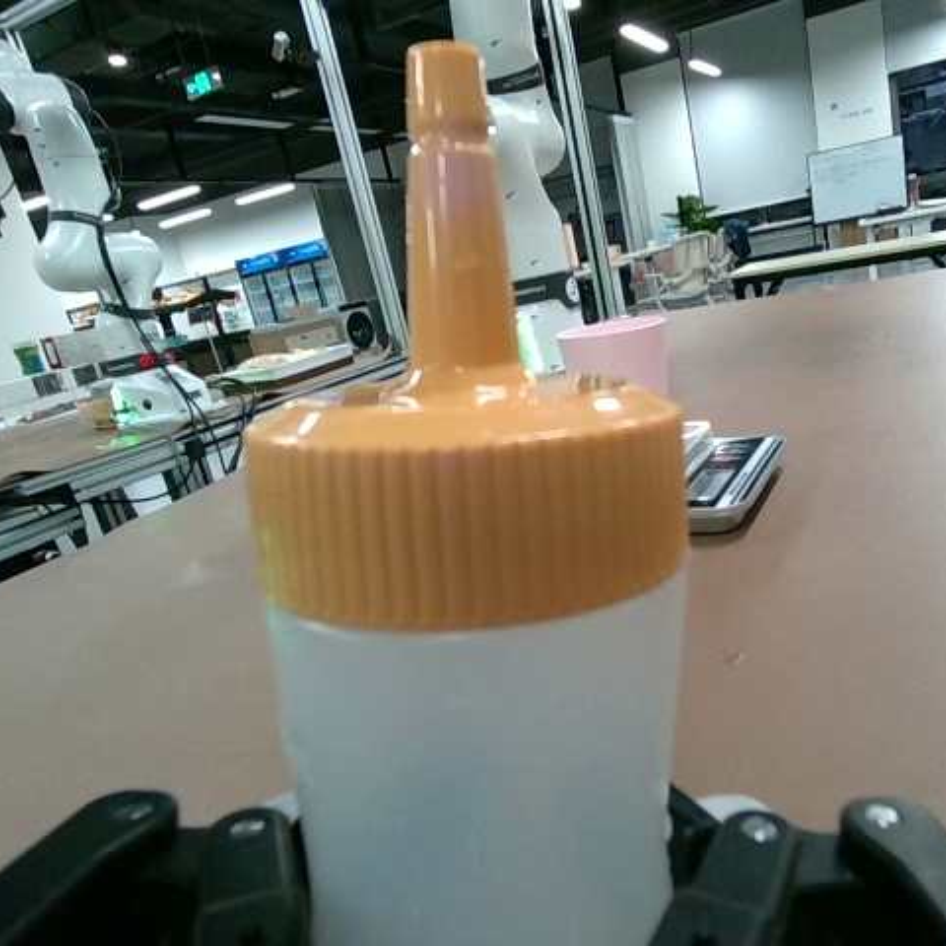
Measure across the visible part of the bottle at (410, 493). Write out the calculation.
Physical size ≈ 4.8 cm
Edge pixels: (247, 493), (682, 493)
Apparent size = 682 - 247 = 435 px
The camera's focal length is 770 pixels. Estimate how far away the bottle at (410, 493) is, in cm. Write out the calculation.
Depth = focal length × physical size / apparent size = 770 × 4.8 / 435 = 8.5 cm
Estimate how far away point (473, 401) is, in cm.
8.3
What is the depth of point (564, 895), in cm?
8.8
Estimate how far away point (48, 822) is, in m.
0.309
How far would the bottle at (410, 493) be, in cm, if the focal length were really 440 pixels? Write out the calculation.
Depth = focal length × physical size / apparent size = 440 × 4.8 / 435 = 4.9 cm
